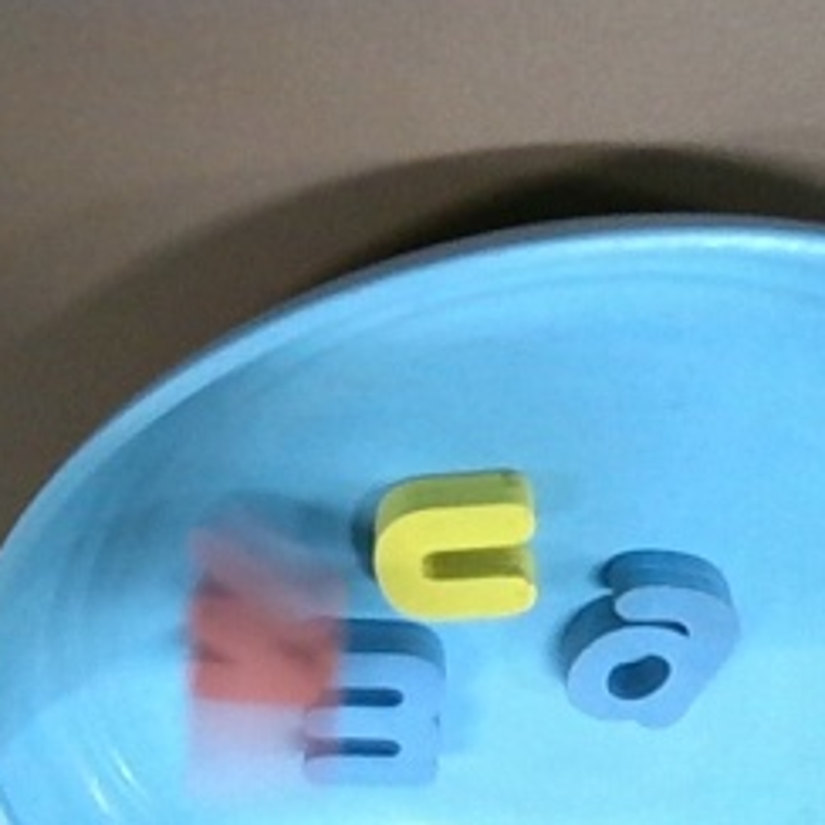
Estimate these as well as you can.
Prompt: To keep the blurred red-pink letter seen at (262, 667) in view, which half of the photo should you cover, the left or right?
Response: Right

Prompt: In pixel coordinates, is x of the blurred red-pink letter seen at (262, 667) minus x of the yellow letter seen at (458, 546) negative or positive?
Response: Negative

